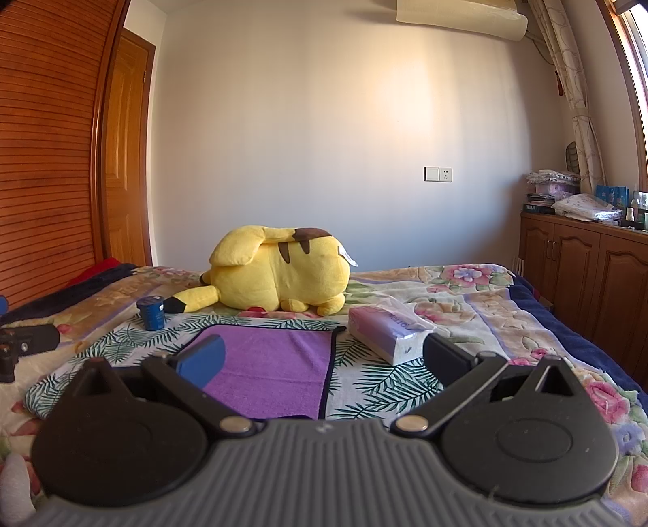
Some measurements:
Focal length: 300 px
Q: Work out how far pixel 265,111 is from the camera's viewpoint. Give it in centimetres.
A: 167.1
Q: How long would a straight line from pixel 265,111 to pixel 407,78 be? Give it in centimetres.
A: 91.3
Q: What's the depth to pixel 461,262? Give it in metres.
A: 1.746
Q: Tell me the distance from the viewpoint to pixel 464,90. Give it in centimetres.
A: 150.9
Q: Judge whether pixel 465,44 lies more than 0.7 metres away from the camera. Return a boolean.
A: True
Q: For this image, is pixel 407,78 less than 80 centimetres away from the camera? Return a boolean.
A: False
